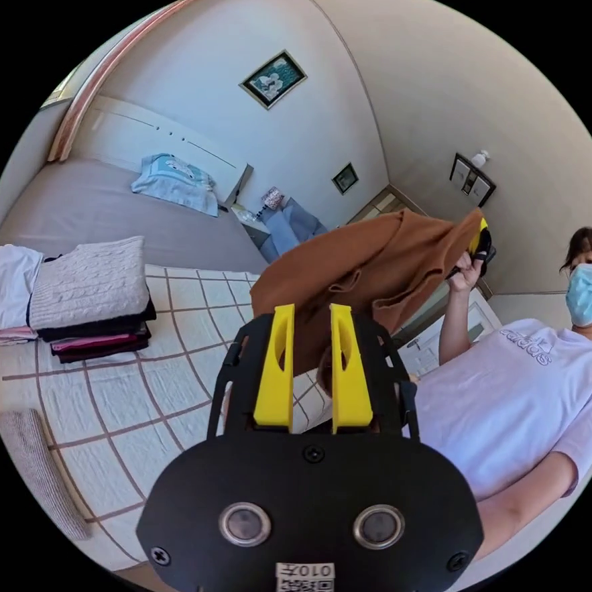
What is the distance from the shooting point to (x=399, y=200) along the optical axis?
377.4 cm

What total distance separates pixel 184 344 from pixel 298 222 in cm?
274.0

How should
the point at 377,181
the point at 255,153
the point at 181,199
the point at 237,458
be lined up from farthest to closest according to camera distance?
the point at 377,181
the point at 255,153
the point at 181,199
the point at 237,458

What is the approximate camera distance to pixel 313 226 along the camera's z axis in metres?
3.340

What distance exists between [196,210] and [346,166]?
270.6 centimetres

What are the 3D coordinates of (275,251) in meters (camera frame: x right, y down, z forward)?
(-0.294, -0.626, 2.594)

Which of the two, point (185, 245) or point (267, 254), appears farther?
point (267, 254)

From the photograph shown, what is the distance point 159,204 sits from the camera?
3.778 ft

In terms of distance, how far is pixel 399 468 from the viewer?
0.117 feet

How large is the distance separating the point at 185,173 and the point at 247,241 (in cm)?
92.8

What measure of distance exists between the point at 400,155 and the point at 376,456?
3975 mm

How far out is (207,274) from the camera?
1044 mm

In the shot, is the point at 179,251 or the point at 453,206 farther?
the point at 453,206

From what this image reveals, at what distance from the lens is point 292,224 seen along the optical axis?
2.858 metres

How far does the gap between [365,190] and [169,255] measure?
4.113 meters

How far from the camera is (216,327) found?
0.827 meters

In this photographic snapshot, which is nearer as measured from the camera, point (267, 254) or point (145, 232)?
point (145, 232)

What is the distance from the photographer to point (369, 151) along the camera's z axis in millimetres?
2716

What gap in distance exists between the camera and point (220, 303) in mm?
963

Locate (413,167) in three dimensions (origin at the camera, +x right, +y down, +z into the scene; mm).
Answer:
(2031, -2325, 2500)

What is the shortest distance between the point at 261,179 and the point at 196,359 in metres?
2.447

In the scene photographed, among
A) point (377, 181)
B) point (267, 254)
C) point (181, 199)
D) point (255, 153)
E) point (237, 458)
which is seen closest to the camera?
point (237, 458)

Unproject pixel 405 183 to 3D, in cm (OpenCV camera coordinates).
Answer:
(228.6, -244.3, 318.5)
